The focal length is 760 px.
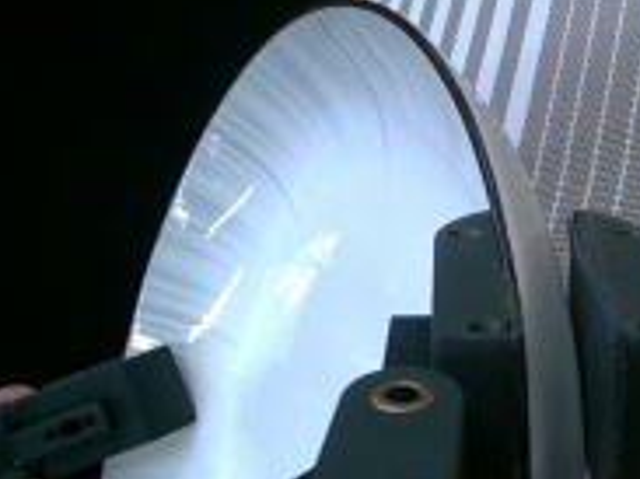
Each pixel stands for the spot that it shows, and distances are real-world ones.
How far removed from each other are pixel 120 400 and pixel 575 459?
0.162 m

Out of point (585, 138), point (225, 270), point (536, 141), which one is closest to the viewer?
point (225, 270)

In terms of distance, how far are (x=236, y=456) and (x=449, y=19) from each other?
229 mm

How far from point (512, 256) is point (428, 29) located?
0.302 metres

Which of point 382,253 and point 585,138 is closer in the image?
point 382,253

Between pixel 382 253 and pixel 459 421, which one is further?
pixel 382 253

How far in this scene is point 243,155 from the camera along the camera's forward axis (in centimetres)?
20.2

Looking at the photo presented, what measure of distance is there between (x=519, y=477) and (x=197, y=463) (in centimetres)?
16.4

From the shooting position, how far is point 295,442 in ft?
0.648

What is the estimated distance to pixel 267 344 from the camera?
0.211 meters

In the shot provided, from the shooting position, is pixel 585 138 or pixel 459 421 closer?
pixel 459 421

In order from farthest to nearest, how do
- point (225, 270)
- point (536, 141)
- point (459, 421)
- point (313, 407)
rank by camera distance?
1. point (536, 141)
2. point (225, 270)
3. point (313, 407)
4. point (459, 421)

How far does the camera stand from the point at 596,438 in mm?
77

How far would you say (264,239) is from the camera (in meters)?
0.203

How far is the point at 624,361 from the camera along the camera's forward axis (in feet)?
0.229

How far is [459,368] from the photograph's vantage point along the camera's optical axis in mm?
73

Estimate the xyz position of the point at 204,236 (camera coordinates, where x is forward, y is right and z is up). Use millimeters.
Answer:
(219, -30, 1)

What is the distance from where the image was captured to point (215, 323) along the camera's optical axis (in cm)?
22.5

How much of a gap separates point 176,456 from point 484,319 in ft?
0.559

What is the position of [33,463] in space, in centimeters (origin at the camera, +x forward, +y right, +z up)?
(21.3, -7.1, -5.7)

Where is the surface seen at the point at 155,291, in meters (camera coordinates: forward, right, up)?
(0.238, -0.047, -0.015)

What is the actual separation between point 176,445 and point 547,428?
170 millimetres

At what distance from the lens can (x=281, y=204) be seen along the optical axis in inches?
7.70
